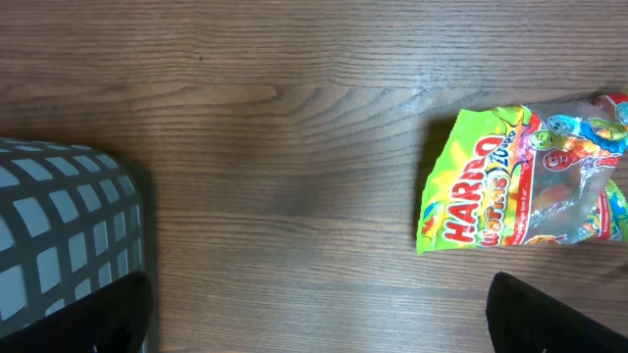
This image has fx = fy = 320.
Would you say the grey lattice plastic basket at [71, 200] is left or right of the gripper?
left
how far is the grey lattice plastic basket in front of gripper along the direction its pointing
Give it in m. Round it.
0.10 meters
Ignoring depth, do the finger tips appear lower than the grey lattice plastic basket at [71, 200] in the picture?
yes
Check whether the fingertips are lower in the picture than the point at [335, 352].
no
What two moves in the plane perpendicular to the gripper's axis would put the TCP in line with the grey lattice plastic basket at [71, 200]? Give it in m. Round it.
left 0.15 meters, down 0.03 meters
